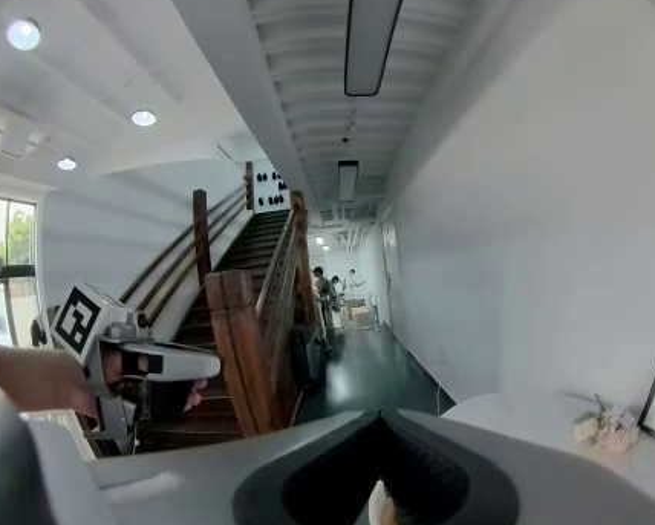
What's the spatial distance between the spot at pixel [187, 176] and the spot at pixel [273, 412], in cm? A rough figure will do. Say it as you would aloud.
three hundred forty-seven centimetres
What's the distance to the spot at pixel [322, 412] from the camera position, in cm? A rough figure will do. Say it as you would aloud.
one hundred ninety-seven centimetres
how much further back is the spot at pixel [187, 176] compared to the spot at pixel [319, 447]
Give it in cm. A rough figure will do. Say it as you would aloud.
three hundred seventeen centimetres
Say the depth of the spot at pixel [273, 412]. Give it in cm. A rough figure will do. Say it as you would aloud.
one hundred centimetres
